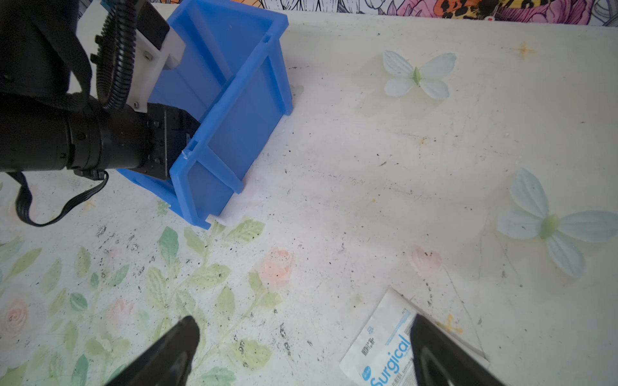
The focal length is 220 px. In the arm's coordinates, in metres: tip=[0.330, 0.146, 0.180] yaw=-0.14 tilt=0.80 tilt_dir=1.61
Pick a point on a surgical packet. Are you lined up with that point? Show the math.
Surgical packet: at (380, 347)
Where the gripper would land, going straight down: (326, 295)
Error right in the picture ≈ 0.055 m
Error up in the picture ≈ -0.047 m
Picture right, in the arm's axes = (cos(yaw), sin(yaw)) = (cos(-0.14), sin(-0.14)) = (0.990, -0.140)
Picture up, in the arm's axes = (-sin(yaw), cos(yaw)) = (0.140, 0.990)
Move = error right · picture right + error up · picture up = 0.055 · (0.990, -0.140) + (-0.047) · (0.140, 0.990) = (0.048, -0.054) m
New position = tip + move = (0.330, 0.146) + (0.048, -0.054) = (0.378, 0.092) m
Length of the move = √(0.048² + (-0.054)²) = 0.072 m
Lined up (within 0.02 m)? 0.072 ≥ 0.02, so no
